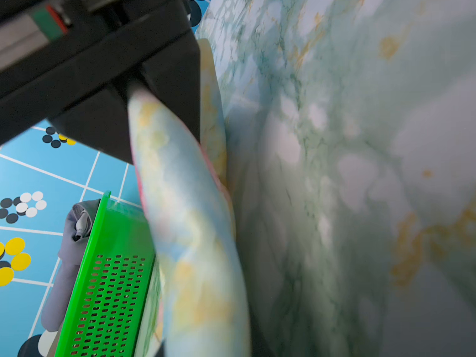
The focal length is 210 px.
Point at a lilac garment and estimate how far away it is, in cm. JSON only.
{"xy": [81, 215], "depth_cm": 38.0}
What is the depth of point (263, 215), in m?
0.129
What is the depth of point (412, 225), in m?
0.066
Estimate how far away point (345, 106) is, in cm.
9.7
